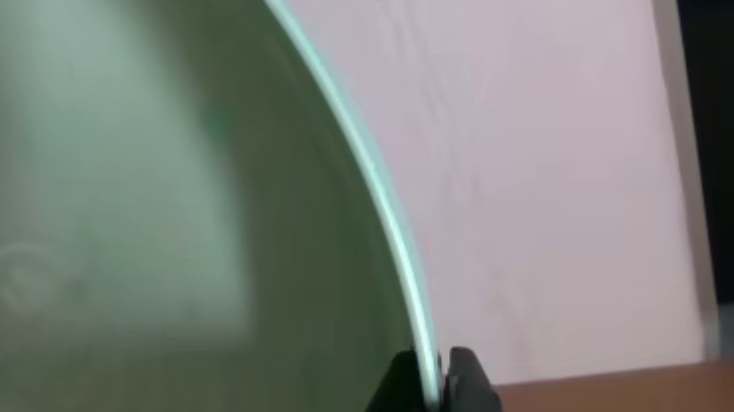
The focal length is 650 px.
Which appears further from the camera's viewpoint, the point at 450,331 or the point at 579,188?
the point at 450,331

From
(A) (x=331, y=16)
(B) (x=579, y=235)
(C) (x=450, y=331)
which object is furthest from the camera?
(C) (x=450, y=331)

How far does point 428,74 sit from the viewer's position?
0.59 m

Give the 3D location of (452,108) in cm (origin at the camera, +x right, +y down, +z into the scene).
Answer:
(8.3, -9.4, 60.9)

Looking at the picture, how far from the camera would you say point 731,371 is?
0.84m

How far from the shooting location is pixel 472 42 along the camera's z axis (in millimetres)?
557

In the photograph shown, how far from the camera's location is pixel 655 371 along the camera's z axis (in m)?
0.87

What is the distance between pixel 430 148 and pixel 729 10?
1.021 ft

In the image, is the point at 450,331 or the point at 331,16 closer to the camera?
the point at 331,16

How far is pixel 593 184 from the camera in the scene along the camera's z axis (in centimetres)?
66.0

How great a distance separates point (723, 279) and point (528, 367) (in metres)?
0.29

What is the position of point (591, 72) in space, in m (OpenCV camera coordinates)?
(0.206, -0.122, 0.566)

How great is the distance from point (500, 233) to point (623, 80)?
0.23m

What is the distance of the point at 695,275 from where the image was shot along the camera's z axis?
741 mm

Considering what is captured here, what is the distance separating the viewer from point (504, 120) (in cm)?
61.4

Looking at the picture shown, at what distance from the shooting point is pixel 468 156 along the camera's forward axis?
650 mm

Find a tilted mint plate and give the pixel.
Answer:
(32, 209)

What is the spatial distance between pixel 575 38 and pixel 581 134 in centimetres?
11.0
